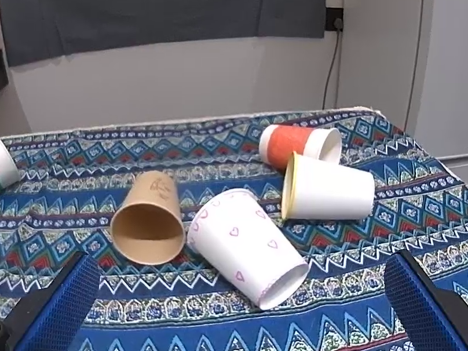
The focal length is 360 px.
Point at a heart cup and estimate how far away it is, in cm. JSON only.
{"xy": [246, 244], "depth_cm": 27.8}
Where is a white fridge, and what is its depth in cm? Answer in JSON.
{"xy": [434, 30], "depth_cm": 73.1}
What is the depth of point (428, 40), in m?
0.753
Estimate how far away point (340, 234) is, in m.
0.364
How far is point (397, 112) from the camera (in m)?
0.936
